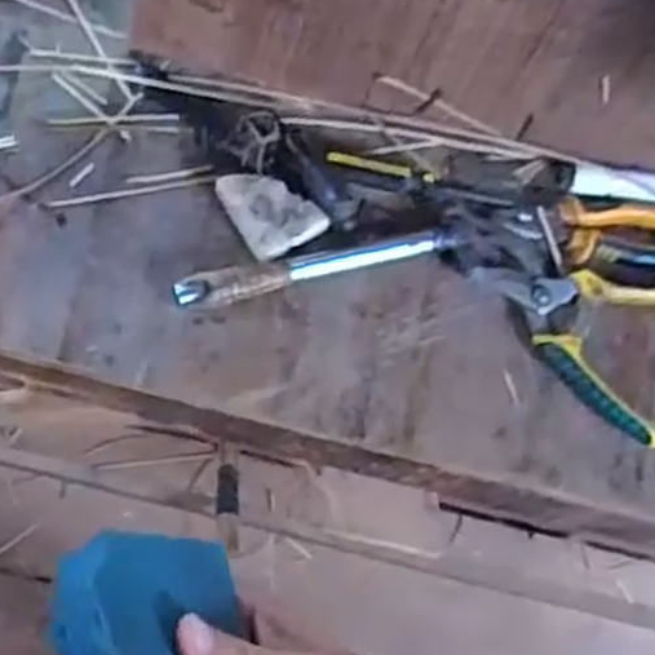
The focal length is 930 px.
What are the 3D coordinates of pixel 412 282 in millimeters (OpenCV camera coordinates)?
(60, -31, 735)

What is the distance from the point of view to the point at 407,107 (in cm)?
76.7

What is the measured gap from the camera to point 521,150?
31.21 inches

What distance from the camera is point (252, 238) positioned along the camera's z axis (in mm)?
701

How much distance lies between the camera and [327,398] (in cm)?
68.7

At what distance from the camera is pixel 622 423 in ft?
2.390

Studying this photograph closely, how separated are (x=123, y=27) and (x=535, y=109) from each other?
1.044 feet

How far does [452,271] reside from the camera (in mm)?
743

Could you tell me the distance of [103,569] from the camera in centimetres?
34.3

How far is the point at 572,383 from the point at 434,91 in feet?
0.790

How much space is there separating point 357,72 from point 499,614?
84.1 cm

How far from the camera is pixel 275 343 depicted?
693mm

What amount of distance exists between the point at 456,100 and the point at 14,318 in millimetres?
370

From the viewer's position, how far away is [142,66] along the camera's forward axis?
73.3 centimetres

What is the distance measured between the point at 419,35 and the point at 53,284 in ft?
1.033

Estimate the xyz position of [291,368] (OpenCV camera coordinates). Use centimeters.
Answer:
(-2.8, 3.1, 68.5)

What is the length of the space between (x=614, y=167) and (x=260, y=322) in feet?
0.994

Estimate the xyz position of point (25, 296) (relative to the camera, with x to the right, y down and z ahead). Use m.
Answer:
(-0.215, -0.023, 0.645)
